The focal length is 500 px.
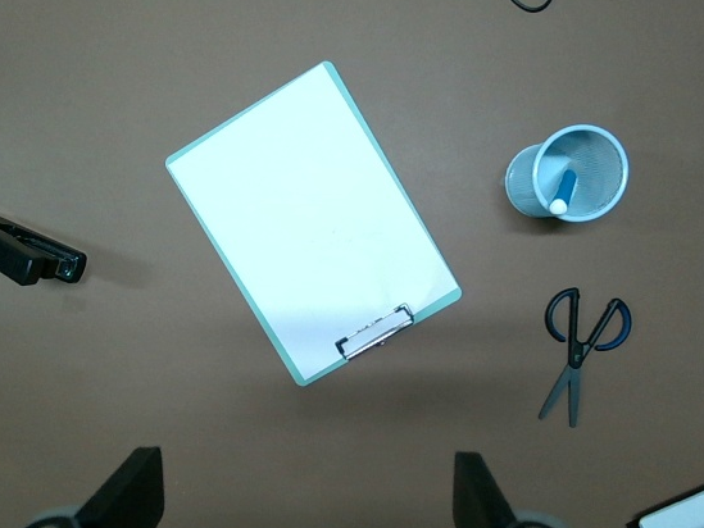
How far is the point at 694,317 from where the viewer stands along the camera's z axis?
56.7cm

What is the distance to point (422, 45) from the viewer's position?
1.833ft

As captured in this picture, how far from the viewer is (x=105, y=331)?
0.586m

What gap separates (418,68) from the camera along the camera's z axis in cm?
56.0

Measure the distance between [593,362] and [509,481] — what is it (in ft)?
0.567

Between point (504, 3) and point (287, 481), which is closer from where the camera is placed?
point (504, 3)

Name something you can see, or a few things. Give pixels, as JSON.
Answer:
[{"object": "light-blue mesh cup", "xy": [567, 173]}]

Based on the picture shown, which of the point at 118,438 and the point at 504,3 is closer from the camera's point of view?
the point at 504,3

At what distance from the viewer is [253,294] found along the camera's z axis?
1.897 ft

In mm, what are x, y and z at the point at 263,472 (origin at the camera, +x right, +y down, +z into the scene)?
(-108, 254, 592)

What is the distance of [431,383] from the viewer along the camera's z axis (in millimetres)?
580

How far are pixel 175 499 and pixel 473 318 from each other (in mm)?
427

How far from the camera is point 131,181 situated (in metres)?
0.575

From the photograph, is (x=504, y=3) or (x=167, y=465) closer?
(x=504, y=3)

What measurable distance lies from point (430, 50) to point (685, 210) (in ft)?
1.111

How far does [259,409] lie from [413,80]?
16.56 inches

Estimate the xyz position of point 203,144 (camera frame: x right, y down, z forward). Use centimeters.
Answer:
(-17.0, -13.7, 57.0)

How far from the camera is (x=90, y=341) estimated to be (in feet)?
1.928
